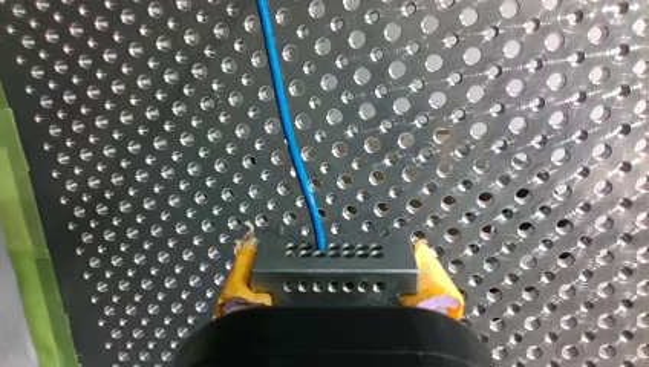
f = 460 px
Question: Along the viewing direction, how far away is the perforated table @ [496, 153]?
Answer: The camera is 25.7 cm from the perforated table @ [496, 153].

Question: the black connector @ [334, 277] further than 6 cm from cam
(Y/N)
Answer: Y

Question: Estimate the real-world distance between the perforated table @ [496, 153] and the black connector @ [334, 277].
Answer: Just about 17.7 cm.

Question: Compare the depth of pixel [156, 251] and pixel [620, 222]. Which is farther?
Answer: Pixel [156, 251] is more distant.

